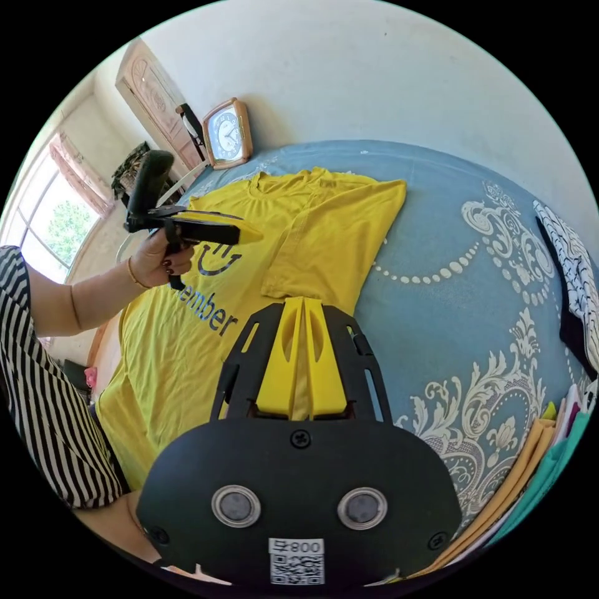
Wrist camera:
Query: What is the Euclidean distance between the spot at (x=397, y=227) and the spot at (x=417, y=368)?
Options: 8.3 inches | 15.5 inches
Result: 8.3 inches
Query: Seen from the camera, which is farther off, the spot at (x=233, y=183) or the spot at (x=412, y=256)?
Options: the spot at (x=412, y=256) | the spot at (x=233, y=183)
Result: the spot at (x=233, y=183)
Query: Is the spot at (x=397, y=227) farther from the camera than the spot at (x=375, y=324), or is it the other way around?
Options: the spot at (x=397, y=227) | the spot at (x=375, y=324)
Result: the spot at (x=397, y=227)
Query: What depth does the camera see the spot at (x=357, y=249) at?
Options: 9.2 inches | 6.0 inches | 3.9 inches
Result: 9.2 inches
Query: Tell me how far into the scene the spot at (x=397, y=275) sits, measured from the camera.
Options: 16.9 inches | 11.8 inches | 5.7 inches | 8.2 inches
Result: 8.2 inches
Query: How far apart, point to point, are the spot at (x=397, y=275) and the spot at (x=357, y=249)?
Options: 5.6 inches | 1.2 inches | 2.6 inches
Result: 2.6 inches
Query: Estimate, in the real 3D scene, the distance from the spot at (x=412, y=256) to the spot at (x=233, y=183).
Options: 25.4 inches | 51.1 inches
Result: 25.4 inches
